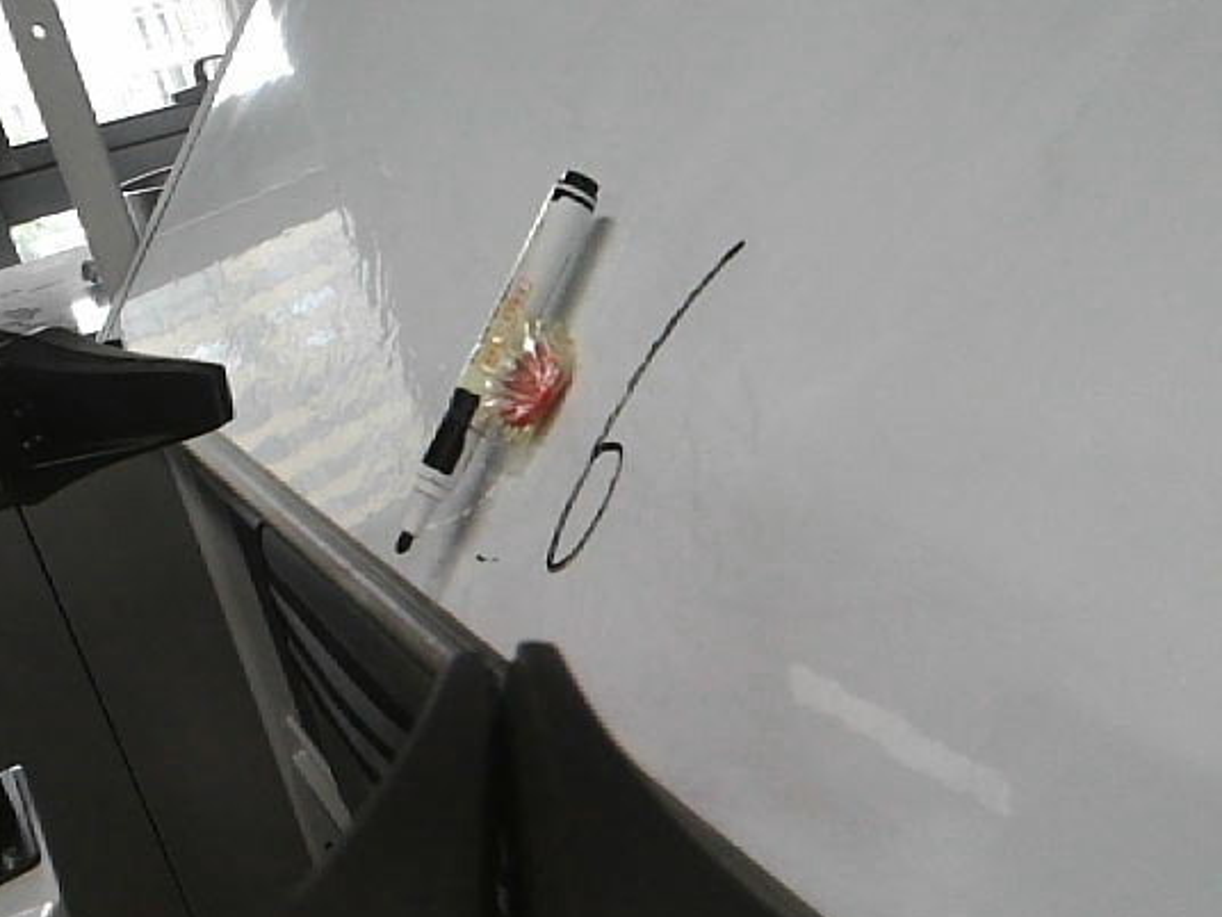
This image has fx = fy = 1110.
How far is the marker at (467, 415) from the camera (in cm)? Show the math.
Physical size ~ 14.2 cm
Edge pixels: (399, 553), (587, 176)
Size in pixels = sqrt((587 - 399)**2 + (553 - 176)**2) = 421 px
Distance from the camera = focal length * physical size / size in pixels = 1110 * 14.2 / 421 = 37.4 cm
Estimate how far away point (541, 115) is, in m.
0.441
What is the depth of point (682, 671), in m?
0.281
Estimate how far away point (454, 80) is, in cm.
51.9
